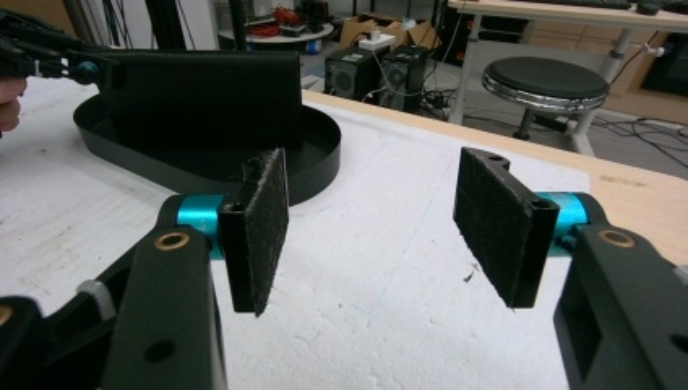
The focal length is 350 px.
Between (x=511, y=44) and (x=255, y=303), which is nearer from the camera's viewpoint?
(x=255, y=303)

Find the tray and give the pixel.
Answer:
(317, 163)

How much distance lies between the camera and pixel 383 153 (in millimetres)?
363

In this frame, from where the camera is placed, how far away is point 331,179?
318 millimetres

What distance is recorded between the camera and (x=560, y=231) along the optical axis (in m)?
0.079

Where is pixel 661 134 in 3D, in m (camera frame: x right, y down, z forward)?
(1.680, -0.319, 1.854)

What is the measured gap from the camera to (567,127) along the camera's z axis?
1.802m

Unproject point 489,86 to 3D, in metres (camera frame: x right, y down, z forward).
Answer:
(0.402, -0.297, 0.972)

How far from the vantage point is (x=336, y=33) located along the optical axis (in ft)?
10.241

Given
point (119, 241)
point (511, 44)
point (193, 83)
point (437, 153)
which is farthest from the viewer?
point (511, 44)

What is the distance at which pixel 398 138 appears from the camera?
1.275ft

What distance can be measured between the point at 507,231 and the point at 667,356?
3.8cm

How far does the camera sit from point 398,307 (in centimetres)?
21.6

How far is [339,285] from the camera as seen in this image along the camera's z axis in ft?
0.750

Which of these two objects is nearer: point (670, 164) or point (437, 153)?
point (437, 153)

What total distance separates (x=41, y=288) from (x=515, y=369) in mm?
286

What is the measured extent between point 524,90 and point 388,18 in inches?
82.04

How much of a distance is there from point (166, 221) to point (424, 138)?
1.117 feet
